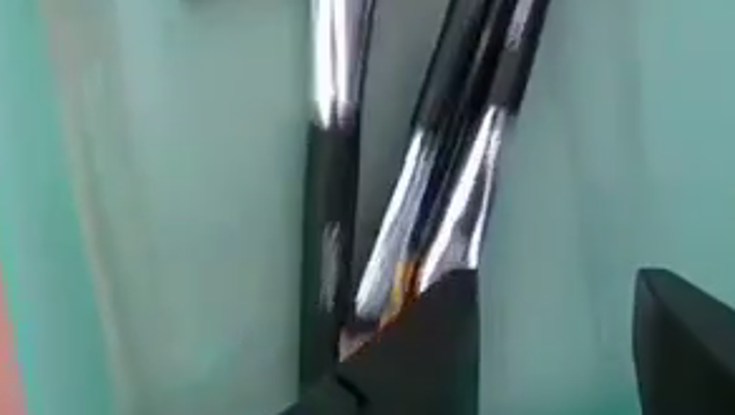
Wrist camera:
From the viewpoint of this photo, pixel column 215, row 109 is 19.0 centimetres away.
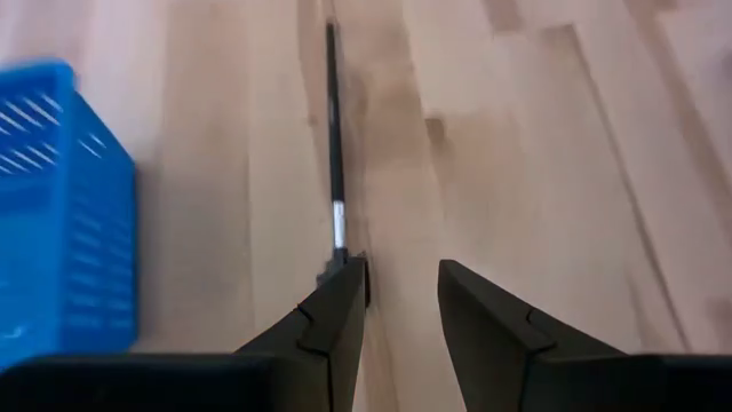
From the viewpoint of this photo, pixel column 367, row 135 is 18.1 centimetres away.
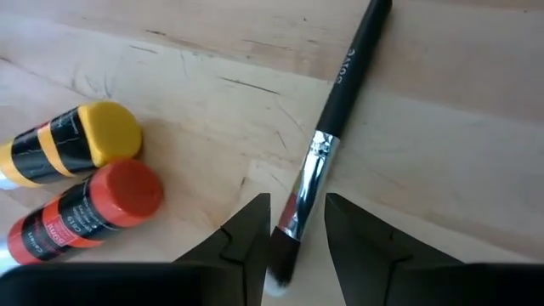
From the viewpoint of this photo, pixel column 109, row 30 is 19.2 centimetres away.
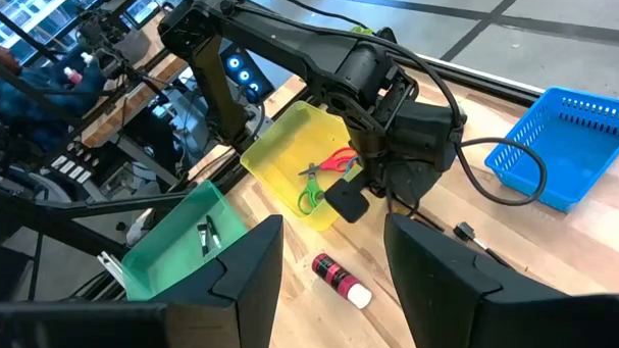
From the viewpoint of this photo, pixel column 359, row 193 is 47.3 centimetres away.
